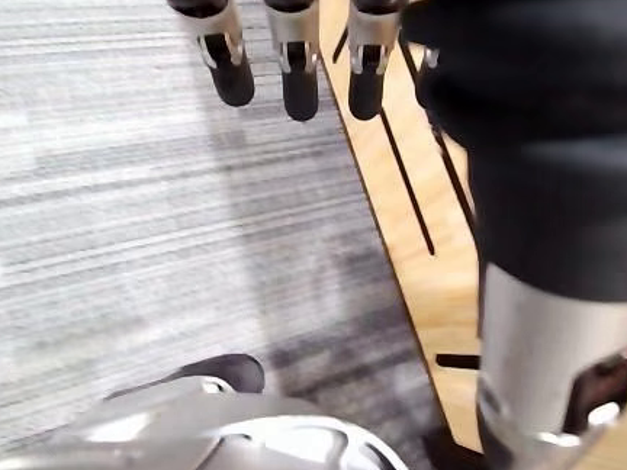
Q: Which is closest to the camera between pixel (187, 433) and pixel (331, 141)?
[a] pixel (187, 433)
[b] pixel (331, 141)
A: a
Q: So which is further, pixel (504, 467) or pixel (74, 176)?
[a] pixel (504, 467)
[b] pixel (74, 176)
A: b
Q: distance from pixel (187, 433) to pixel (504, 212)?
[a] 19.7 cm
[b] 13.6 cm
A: a
